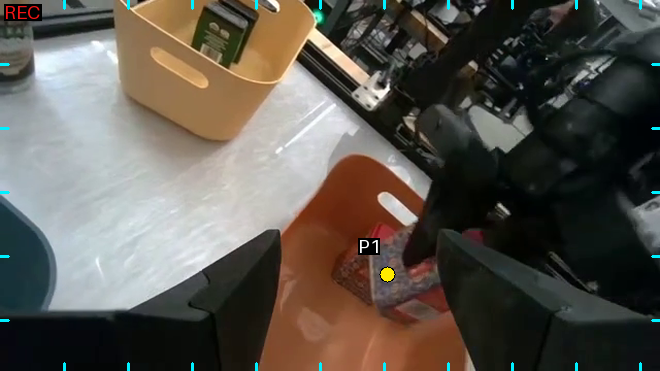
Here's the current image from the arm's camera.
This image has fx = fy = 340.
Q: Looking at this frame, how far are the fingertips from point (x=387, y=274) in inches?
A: approximately 6.2 in
